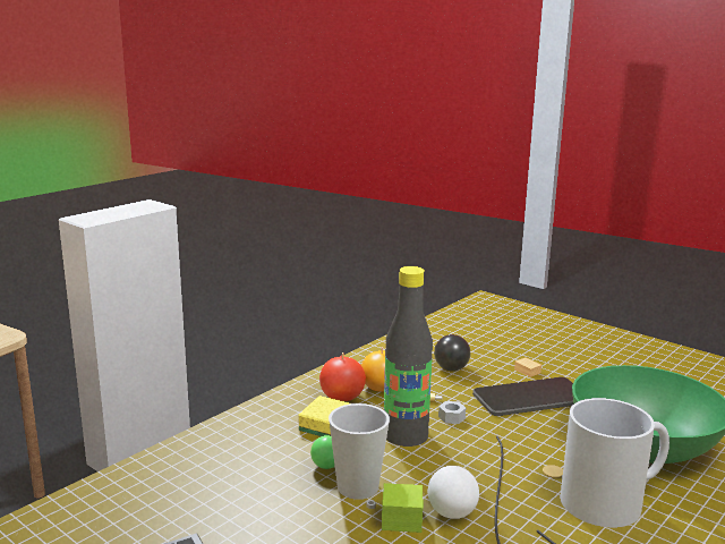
Q: Along the viewing direction, how far away is the bowl at (x=664, y=405)? (in mm) Digits only.
A: 1086
Q: Estimate the distance from the camera to the ball at (x=452, y=353). (in mm) Digits only.
A: 1200
Q: what's the real distance the ball at (x=452, y=353) to the block at (x=528, y=367)
(in mm) Digits only.
A: 121
Q: Next: depth of the block at (x=528, y=367) minus depth of the bottle at (x=408, y=365). (in mm) Digits only.
A: 233
